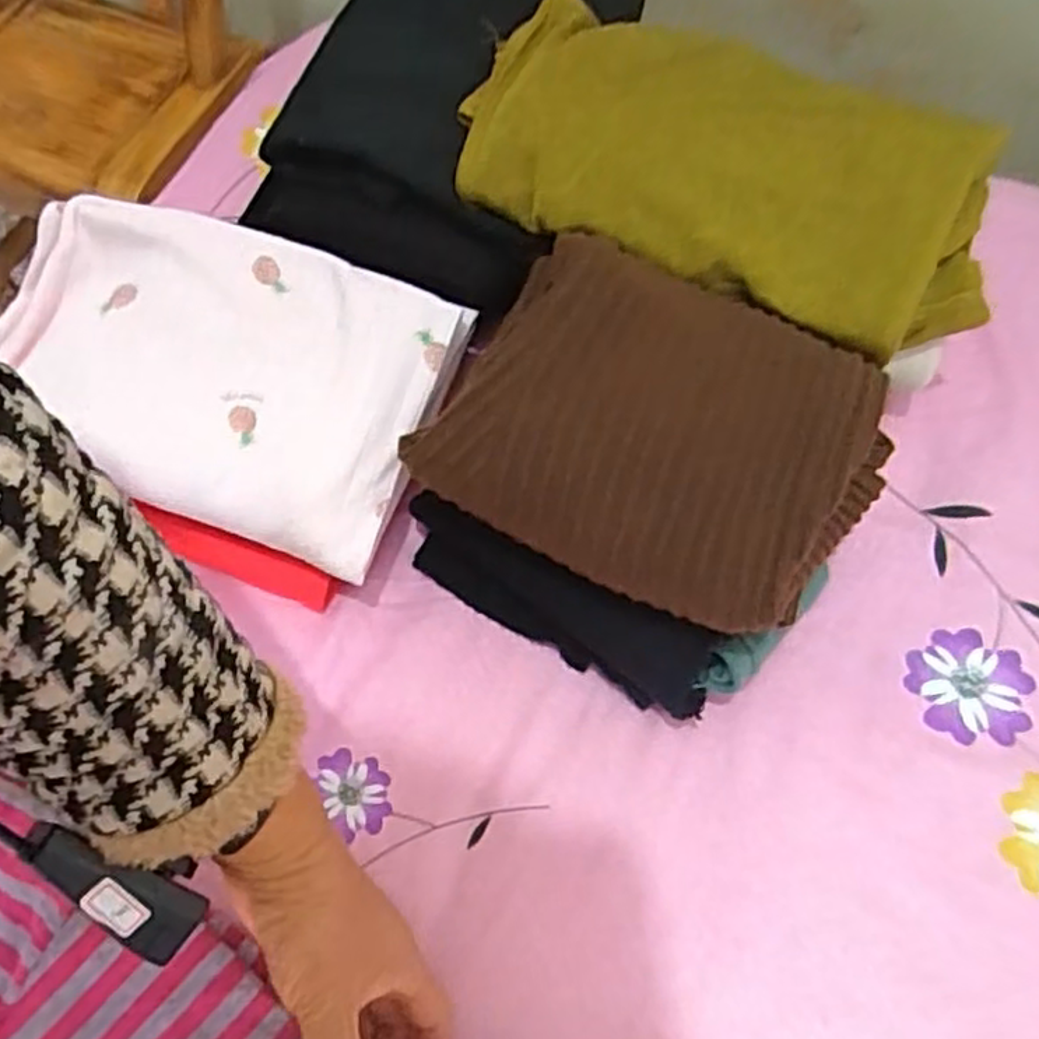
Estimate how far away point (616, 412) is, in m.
0.417
